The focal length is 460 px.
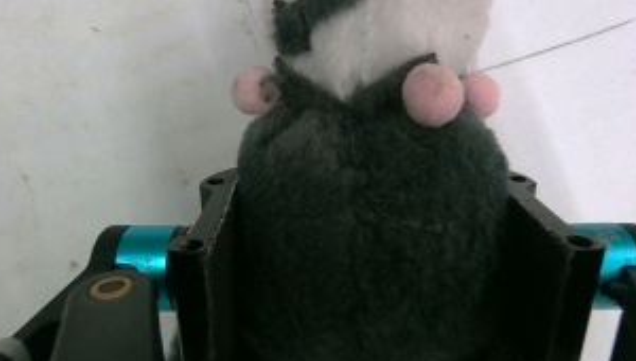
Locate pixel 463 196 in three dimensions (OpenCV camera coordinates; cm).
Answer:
(2.0, 0.2, 6.3)

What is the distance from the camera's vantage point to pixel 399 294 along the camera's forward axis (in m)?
0.061

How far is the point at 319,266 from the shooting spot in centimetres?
6.3

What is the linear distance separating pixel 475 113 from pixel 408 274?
0.101 feet

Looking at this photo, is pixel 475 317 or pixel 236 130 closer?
pixel 475 317

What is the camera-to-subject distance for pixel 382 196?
0.062 metres

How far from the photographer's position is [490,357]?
0.071 metres

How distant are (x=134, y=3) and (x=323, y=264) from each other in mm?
104

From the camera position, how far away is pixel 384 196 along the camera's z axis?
0.202 feet

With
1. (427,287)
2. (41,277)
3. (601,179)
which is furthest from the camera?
(601,179)

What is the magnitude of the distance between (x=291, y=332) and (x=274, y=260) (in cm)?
1.0

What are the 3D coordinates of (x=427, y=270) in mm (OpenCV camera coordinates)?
(15, 12, 61)

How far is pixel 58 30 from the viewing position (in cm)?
12.5

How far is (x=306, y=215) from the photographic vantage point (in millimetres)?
64

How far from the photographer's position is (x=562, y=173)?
0.444ft

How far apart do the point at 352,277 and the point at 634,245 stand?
0.149 ft

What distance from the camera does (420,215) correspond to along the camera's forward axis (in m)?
0.061

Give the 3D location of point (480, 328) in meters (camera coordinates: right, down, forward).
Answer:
(0.024, 0.022, 0.068)

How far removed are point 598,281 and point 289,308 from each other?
43 mm

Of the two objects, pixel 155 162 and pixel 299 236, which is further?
pixel 155 162

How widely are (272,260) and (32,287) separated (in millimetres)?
82

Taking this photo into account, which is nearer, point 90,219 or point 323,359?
point 323,359

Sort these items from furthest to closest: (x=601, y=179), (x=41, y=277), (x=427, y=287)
1. (x=601, y=179)
2. (x=41, y=277)
3. (x=427, y=287)
